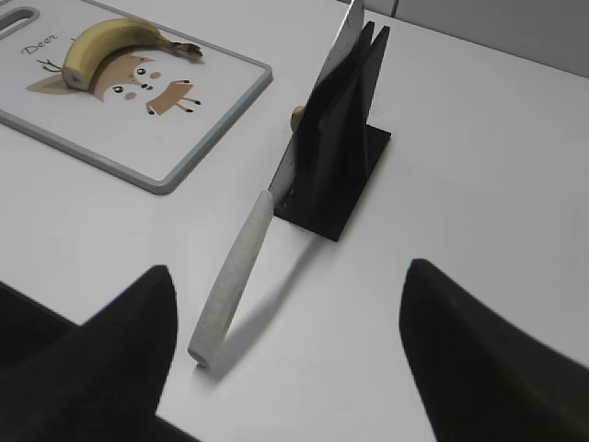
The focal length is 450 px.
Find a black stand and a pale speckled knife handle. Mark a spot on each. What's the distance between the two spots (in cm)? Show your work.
Black stand: pixel (338, 149), depth ≈ 39.2 cm
Pale speckled knife handle: pixel (224, 298), depth ≈ 29.4 cm
Difference across the image ≈ 13.7 cm
Depth difference = 39.2 − 29.4 = 9.8 cm
Straight-line distance = √(difference across the image² + depth difference²) = √(13.7² + 9.8²) = 16.8 cm
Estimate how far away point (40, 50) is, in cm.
52.1
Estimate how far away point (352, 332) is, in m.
0.344
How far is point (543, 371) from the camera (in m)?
0.073
